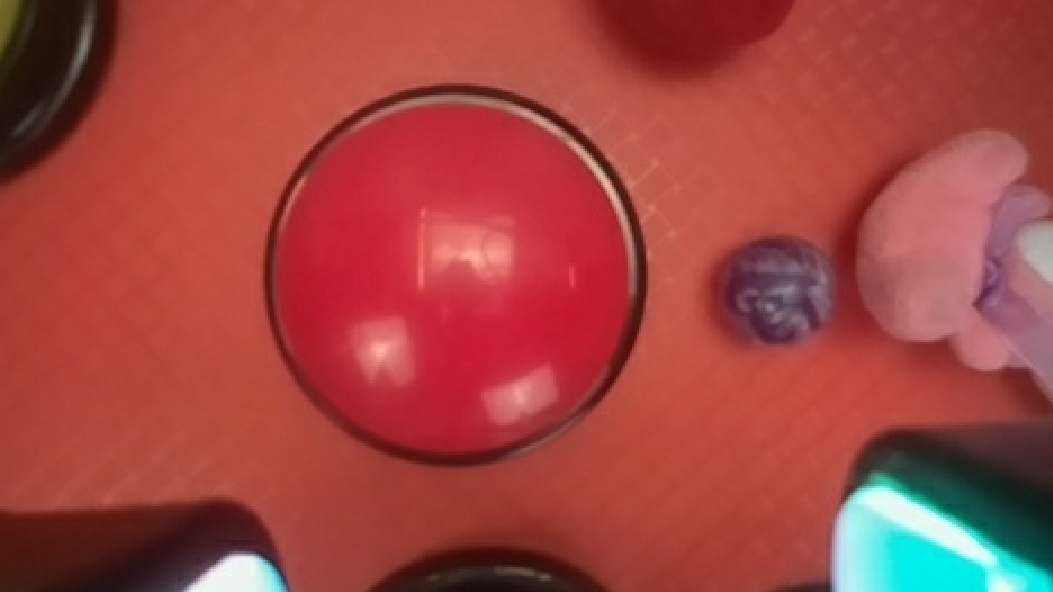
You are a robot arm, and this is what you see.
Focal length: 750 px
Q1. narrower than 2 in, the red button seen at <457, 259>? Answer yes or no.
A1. no

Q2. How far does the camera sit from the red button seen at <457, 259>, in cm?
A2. 14 cm

